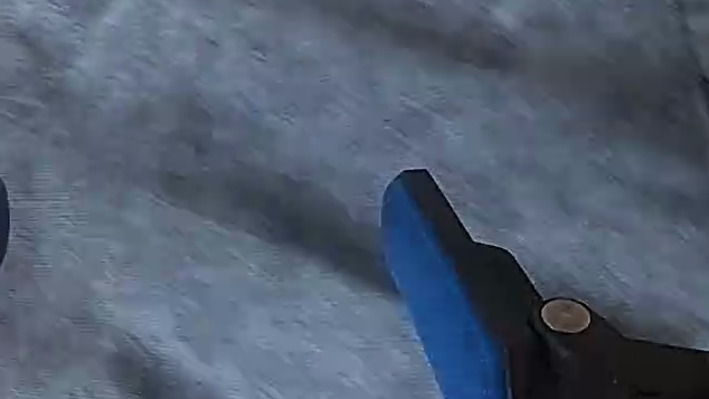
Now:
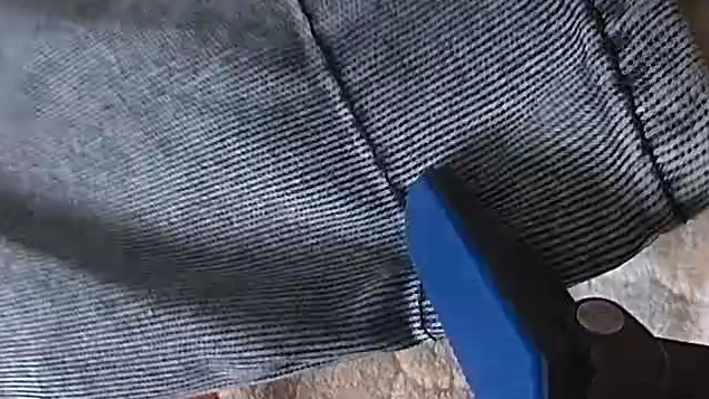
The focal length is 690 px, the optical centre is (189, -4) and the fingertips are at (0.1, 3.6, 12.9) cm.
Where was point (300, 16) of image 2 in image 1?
[708, 120]
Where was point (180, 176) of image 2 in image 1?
[575, 237]
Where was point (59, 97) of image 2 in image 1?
[443, 141]
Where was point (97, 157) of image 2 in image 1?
[479, 212]
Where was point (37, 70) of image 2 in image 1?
[419, 107]
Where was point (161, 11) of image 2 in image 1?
[571, 87]
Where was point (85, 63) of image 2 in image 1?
[488, 113]
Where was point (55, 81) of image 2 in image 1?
[442, 123]
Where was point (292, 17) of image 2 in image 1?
[700, 119]
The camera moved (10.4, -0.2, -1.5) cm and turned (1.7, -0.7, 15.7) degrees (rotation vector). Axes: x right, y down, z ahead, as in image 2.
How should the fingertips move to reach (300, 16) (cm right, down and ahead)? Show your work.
Match in image 1: (708, 120)
Lens distortion: too large to triangulate
Depth ~ 13.6 cm
Right of the camera = (x - centre x) * depth / focal length = (300 - 189) * 13.6 / 690 = 2.2 cm
Down from the camera = (y - centre y) * depth / focal length = (16 - (-4)) * 13.6 / 690 = 0.4 cm
From the fingertips = (right, down, depth) - fingertips = (2.2, 0.4, 13.6) - (0.1, 3.6, 12.9) = (2.1, -3.2, 0.7) cm
Is that point where the fingertips would close? no
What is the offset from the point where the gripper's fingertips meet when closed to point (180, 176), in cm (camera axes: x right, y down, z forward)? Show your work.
Match in image 1: (575, 237)
Lens distortion: too large to triangulate
Depth ~ 14.2 cm
Right of the camera = (x - centre x) * depth / focal length = (180 - 189) * 14.2 / 690 = -0.2 cm
Down from the camera = (y - centre y) * depth / focal length = (176 - (-4)) * 14.2 / 690 = 3.7 cm
From the fingertips = (right, down, depth) - fingertips = (-0.2, 3.7, 14.2) - (0.1, 3.6, 12.9) = (-0.3, 0.1, 1.3) cm
Is that point where the fingertips would close? maybe
